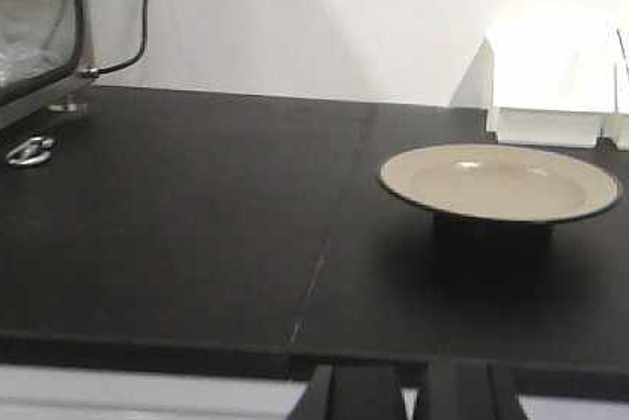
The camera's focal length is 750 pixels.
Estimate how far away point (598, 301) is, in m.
0.575
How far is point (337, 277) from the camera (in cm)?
59.3
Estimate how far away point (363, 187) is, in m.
0.792
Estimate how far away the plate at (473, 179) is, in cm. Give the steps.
Actual size ≈ 21.8 cm
Edge pixels: (379, 169), (619, 196)
Apparent size = √((619 − 379)² + (196 − 169)²) = 242 px
Distance = focal length × actual size / apparent size = 750 × 21.8 / 242 = 67.6 cm
